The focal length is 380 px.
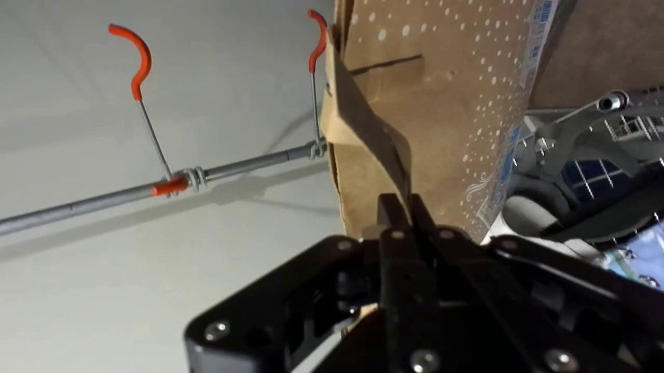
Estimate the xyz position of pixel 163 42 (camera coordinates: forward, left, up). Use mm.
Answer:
(1145, 516, 436)

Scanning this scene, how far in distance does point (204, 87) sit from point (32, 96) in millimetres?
412

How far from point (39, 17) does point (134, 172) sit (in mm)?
540

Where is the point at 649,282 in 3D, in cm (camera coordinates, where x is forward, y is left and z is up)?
(46.0, -38.1, -11.5)

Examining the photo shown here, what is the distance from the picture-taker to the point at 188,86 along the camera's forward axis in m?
1.11

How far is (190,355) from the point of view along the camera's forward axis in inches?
3.13

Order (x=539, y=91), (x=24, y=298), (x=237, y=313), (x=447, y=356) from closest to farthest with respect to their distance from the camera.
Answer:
(x=447, y=356)
(x=237, y=313)
(x=24, y=298)
(x=539, y=91)

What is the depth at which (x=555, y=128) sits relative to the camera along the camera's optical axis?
54.6 centimetres

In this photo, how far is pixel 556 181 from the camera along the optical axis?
1.821 ft

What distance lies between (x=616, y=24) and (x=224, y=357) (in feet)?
5.43

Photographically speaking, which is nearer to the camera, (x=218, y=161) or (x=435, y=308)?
(x=435, y=308)

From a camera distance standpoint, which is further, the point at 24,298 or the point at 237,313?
the point at 24,298

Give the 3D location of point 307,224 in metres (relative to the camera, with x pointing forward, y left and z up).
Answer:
(1.038, 0.074, -0.102)

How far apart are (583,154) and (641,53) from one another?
1058 millimetres

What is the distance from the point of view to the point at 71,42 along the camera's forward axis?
1045 millimetres

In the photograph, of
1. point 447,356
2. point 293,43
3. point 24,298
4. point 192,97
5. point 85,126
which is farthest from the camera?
point 293,43

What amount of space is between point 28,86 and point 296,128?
690 mm

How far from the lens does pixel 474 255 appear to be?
11.5cm

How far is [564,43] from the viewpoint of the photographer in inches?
56.76

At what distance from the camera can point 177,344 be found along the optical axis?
0.08 meters

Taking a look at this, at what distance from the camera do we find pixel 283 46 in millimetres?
1302

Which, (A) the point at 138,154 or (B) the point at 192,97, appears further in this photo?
(B) the point at 192,97

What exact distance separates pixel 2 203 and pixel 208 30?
2.434 feet
